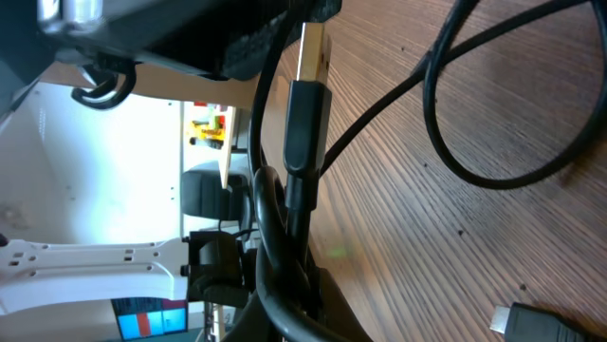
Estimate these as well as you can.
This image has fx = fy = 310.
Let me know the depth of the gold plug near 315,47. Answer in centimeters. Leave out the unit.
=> 8.5
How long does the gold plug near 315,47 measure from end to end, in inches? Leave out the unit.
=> 0.7
